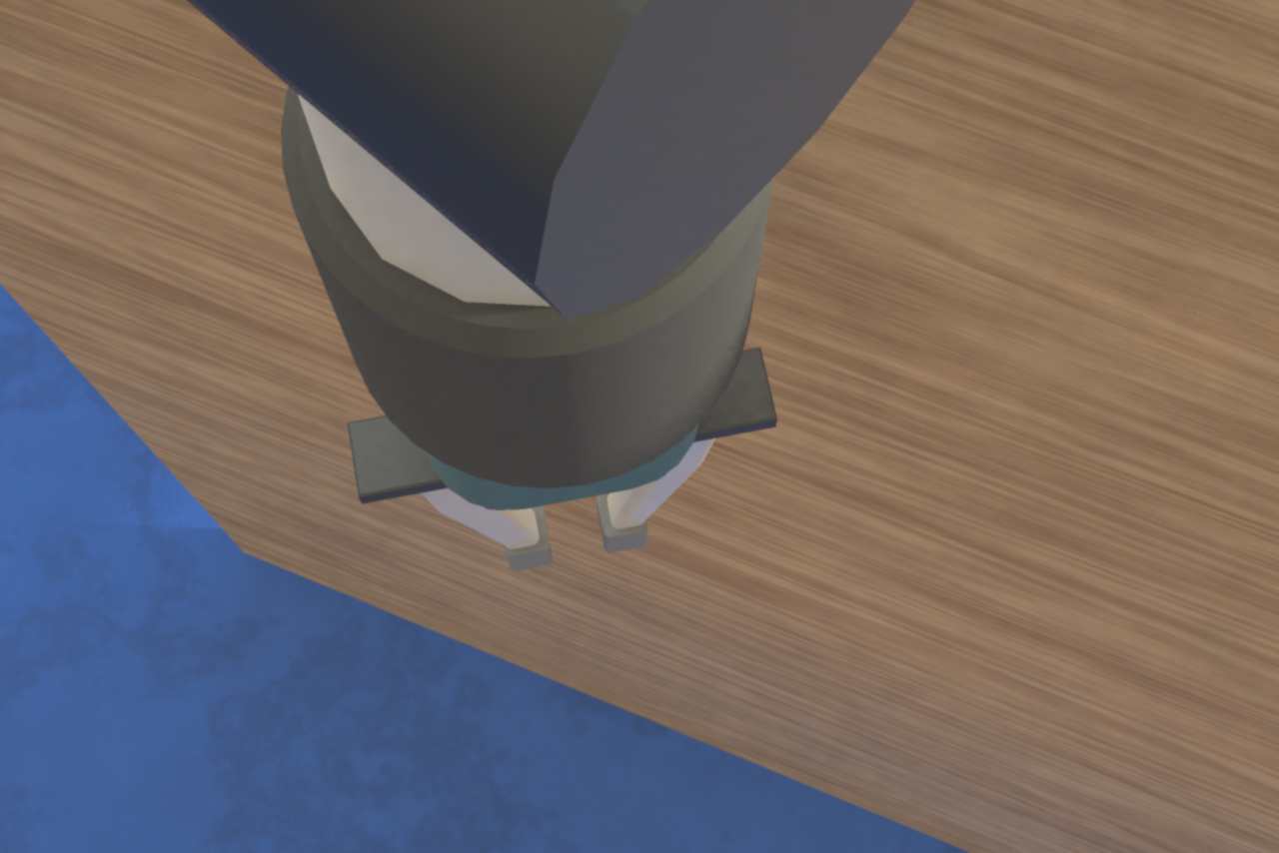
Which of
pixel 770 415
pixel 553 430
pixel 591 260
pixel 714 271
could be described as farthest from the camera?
pixel 770 415

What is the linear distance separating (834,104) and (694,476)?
0.52 m

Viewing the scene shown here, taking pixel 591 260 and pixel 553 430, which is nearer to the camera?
pixel 591 260

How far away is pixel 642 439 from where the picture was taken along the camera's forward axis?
28.9 centimetres

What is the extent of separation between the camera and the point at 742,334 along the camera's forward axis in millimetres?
294

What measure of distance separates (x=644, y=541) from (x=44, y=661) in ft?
3.58

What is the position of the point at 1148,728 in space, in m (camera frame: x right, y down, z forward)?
(0.227, 0.135, 0.813)

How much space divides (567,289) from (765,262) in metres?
0.33

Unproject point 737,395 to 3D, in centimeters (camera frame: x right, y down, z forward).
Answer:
(2.0, -0.6, 37.6)

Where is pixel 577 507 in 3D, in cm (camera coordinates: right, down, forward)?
(-2.9, 3.8, 86.0)

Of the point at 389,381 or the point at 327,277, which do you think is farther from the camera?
the point at 389,381

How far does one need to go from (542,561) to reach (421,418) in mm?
173

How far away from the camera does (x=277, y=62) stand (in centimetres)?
17.4

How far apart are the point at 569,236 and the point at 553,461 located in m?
0.12

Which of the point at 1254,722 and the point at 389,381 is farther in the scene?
the point at 1254,722

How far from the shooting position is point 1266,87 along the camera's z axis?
33.6 centimetres

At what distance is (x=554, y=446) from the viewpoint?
28.0cm

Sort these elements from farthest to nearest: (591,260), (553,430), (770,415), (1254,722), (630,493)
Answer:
(1254,722) > (630,493) > (770,415) > (553,430) > (591,260)

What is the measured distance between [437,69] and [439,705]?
4.241ft

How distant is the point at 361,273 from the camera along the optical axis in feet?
0.80

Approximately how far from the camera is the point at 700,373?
0.28 metres

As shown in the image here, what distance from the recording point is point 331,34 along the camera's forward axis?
6.43 inches

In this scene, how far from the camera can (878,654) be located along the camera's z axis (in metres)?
0.89
